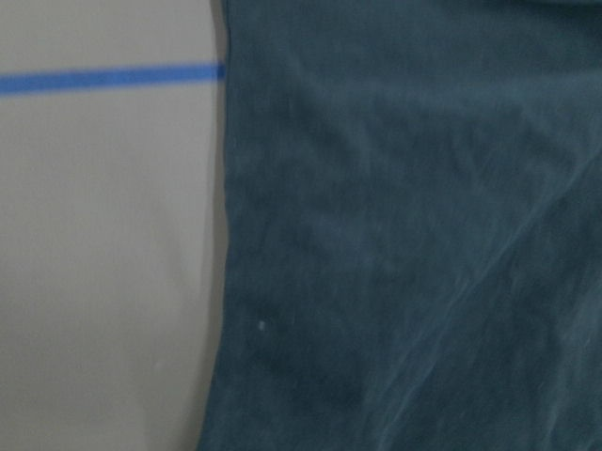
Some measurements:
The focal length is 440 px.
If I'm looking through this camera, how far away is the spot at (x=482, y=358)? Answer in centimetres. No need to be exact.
I'd say 22 centimetres.
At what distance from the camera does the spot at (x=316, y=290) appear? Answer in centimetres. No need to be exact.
20 centimetres.
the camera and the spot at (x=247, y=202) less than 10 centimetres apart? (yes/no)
no
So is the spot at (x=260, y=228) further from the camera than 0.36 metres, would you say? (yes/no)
no
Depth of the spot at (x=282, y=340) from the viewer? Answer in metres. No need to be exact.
It's 0.20 metres away.
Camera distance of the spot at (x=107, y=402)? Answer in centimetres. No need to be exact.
The spot at (x=107, y=402) sits about 18 centimetres away.
